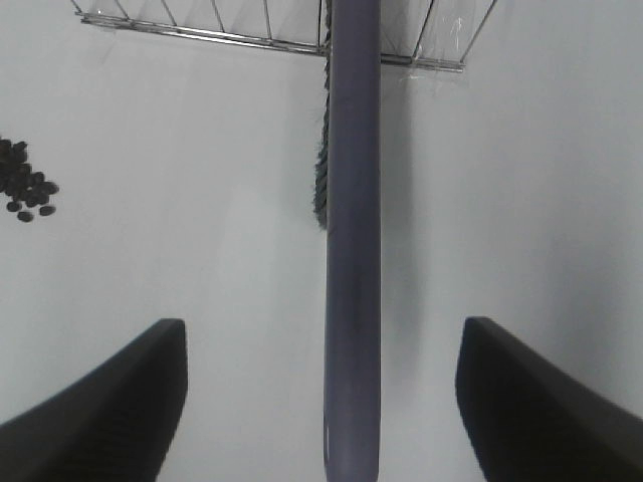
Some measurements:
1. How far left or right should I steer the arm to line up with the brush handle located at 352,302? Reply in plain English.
Close to 1.7 cm right.
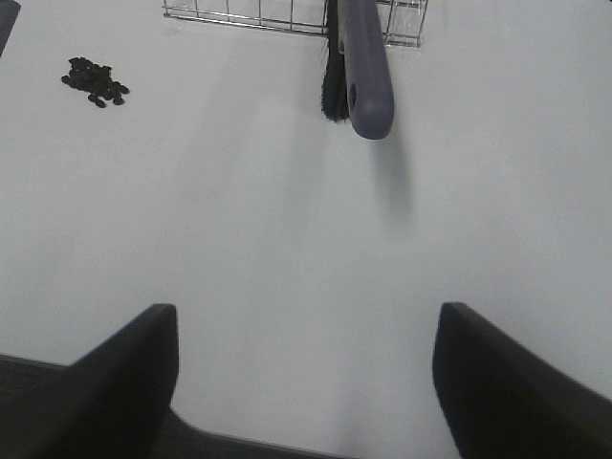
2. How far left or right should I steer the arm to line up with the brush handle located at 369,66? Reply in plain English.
Close to 4.5 cm right.
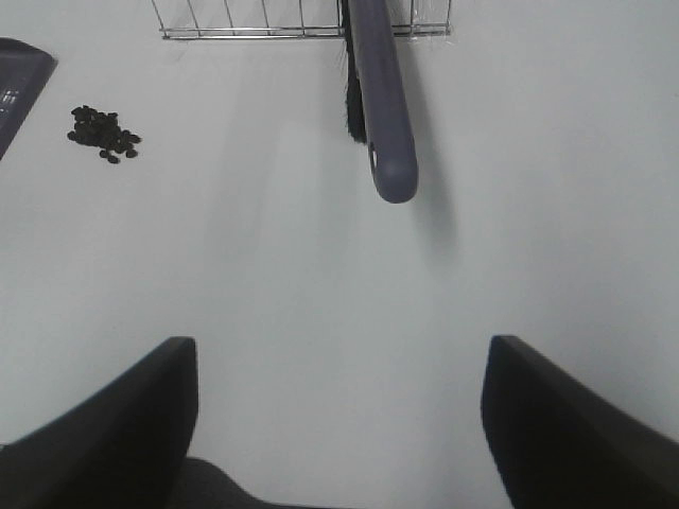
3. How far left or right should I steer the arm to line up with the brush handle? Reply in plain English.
Close to 2.8 cm right.
